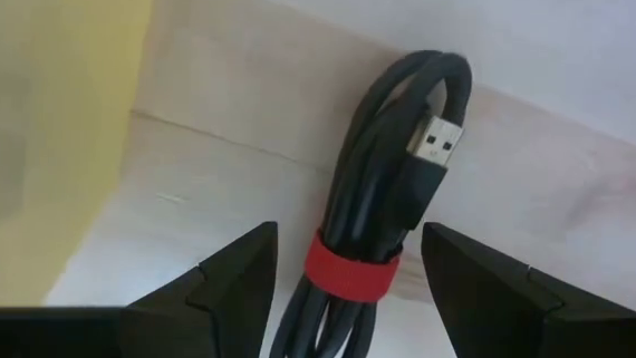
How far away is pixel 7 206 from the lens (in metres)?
0.110

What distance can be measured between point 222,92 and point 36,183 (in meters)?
0.066

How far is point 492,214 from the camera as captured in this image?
0.463ft

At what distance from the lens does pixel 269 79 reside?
11.4 centimetres

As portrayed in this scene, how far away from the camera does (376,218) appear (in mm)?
111

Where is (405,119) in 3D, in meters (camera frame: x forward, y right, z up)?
(0.103, 0.025, 0.017)

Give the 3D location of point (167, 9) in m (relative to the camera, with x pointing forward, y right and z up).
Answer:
(0.104, -0.044, 0.049)

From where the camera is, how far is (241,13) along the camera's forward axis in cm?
10.6

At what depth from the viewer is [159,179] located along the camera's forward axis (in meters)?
0.126

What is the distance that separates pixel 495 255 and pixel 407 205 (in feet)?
0.111

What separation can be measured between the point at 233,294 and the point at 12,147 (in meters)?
0.092

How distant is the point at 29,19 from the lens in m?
0.099

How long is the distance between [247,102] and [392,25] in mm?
51

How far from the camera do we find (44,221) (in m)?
0.119

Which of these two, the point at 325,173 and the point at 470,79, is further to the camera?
the point at 325,173

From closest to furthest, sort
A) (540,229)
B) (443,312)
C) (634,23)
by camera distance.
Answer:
(443,312), (634,23), (540,229)

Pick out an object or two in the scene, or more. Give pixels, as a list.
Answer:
- bundled black USB cable (388, 210)
